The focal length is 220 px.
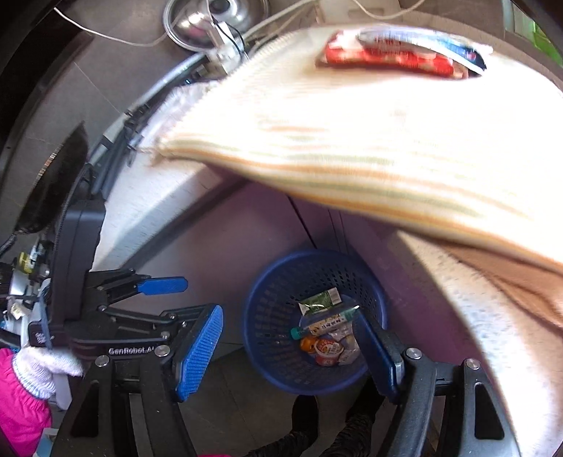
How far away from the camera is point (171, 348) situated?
0.071 m

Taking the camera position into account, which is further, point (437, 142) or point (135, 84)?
point (135, 84)

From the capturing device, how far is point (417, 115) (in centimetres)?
11.7

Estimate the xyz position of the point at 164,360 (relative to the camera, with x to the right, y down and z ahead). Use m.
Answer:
(-0.043, 0.047, 0.063)

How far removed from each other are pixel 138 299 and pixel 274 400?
727 mm

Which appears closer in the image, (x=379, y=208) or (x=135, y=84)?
(x=379, y=208)

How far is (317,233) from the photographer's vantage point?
1.385 feet

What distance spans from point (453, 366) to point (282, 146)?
167 mm

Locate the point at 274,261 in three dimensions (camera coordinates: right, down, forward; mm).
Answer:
(-14, 62, 425)

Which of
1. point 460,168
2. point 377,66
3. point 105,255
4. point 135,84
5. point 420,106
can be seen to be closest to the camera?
point 460,168

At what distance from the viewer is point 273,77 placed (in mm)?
229

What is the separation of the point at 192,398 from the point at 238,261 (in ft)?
3.089

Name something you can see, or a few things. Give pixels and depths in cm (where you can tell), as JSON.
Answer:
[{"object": "striped cloth", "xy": [356, 139], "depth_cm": 12.8}, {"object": "steel sink", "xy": [189, 24]}, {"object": "red packet", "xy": [388, 57]}]

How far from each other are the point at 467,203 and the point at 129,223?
0.294m

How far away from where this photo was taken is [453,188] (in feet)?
0.279

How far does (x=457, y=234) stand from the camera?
0.268 ft

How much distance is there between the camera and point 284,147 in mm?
157

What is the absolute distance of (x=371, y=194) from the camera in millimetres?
112
